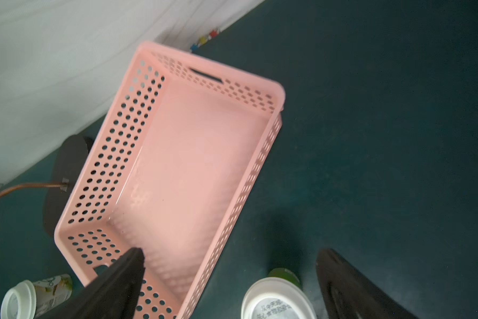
<question>In the frame, is the lid at (275, 300) to the right or to the left of the yogurt cup at (31, 298)?</question>
<answer>right</answer>
<question>i need to know: does the lid at (275, 300) go farther from the camera or closer to the camera when it's moved to the yogurt cup at (31, 298)?</question>
<answer>farther</answer>
